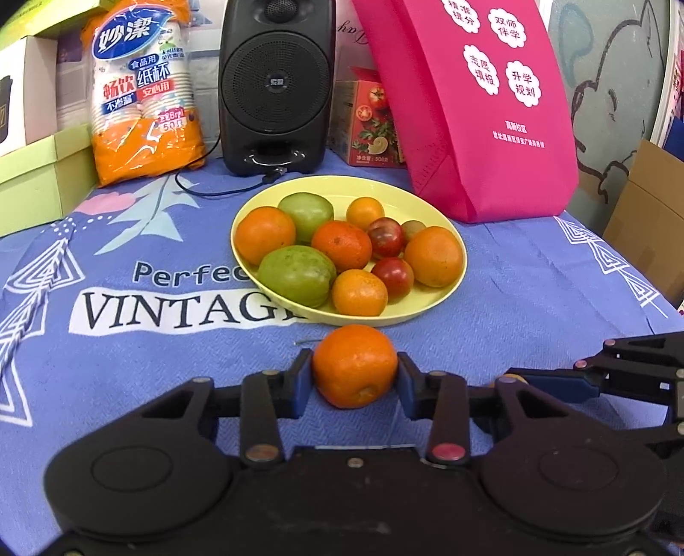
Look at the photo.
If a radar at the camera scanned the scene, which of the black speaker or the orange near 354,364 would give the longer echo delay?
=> the black speaker
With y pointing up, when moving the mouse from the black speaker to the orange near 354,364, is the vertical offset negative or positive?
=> negative
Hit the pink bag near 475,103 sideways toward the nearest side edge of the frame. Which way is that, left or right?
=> right
